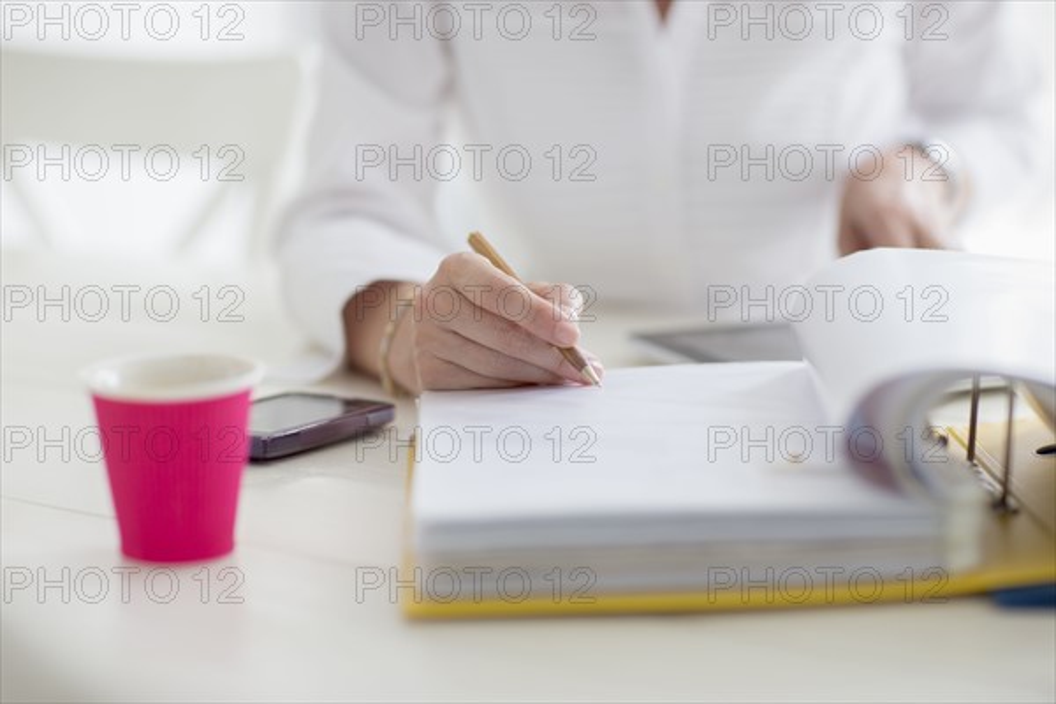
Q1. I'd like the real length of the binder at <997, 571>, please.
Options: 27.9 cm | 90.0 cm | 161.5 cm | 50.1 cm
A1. 27.9 cm

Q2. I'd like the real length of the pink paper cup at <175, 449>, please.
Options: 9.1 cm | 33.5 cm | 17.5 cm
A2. 9.1 cm

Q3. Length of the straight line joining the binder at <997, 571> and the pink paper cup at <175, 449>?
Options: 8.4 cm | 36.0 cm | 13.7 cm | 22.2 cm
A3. 36.0 cm

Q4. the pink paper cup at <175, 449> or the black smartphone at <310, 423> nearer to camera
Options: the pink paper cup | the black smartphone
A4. the pink paper cup

